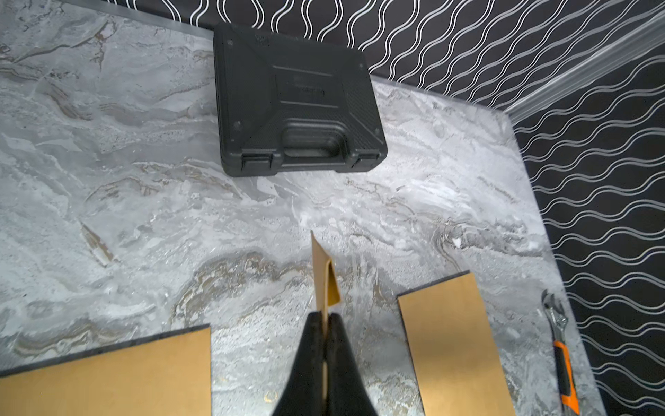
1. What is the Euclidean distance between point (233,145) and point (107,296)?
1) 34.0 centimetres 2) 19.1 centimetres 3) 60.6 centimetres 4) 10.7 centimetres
2
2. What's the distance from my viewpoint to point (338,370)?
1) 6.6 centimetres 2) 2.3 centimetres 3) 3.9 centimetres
1
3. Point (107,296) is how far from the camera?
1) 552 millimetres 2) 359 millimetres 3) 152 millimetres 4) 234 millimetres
4
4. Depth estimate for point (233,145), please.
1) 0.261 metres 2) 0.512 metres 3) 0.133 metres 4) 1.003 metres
1
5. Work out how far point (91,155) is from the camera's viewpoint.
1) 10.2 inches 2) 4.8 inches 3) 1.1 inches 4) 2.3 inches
1
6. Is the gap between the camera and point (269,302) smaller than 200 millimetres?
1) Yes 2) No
2
